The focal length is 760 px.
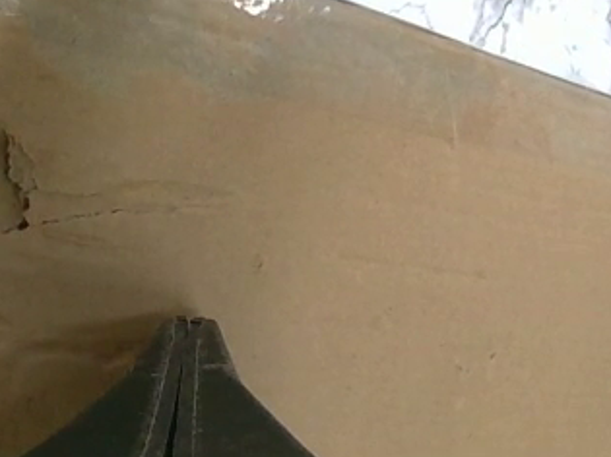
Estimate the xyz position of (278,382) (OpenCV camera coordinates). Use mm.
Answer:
(-6, 33, 164)

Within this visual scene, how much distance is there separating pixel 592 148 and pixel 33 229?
153 millimetres

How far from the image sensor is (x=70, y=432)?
8.6cm

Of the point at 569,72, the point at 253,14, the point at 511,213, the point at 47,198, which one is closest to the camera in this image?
the point at 47,198

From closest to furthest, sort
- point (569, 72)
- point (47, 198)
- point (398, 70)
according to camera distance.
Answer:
point (47, 198) < point (398, 70) < point (569, 72)

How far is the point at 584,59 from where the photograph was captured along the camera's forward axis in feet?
1.074

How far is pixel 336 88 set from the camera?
0.169 metres

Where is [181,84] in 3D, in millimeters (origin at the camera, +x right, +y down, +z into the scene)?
(-25, -28, 148)

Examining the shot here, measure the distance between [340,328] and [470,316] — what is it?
0.128ft

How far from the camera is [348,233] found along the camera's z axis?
17.2cm

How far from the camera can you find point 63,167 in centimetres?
13.5

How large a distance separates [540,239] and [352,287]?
61 mm

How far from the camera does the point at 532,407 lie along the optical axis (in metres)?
0.206

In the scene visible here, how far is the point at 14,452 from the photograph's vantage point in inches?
5.19

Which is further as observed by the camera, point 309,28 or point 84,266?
point 309,28

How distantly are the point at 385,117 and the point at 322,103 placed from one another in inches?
0.68

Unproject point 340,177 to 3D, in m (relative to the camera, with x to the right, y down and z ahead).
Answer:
(0.007, -0.011, 0.170)

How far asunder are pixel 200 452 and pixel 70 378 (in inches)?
2.59

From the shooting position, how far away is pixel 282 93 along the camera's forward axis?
16.2 cm

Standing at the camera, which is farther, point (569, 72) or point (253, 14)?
point (569, 72)

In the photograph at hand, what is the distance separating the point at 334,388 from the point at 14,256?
77 millimetres

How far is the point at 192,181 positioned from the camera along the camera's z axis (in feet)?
0.493

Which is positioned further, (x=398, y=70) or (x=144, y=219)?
(x=398, y=70)
